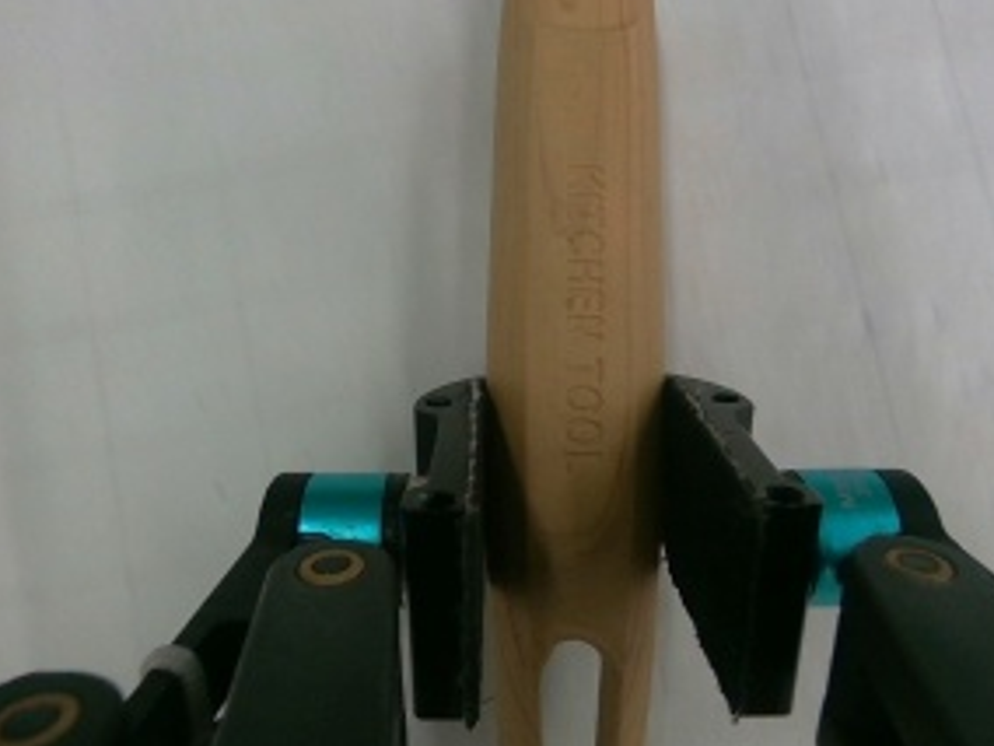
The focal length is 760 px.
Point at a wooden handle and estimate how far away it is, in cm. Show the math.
Pixel: (575, 208)
Opposite edges: (497, 410), (654, 415)
Size in the image = √((654 − 497)² + (415 − 410)²) = 157 px
Real size ≈ 1.8 cm
Distance = focal length × real size ÷ size in the image = 760 × 1.8 ÷ 157 = 8.7 cm
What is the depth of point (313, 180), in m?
0.121
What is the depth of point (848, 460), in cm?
11.6
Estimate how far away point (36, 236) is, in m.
0.121
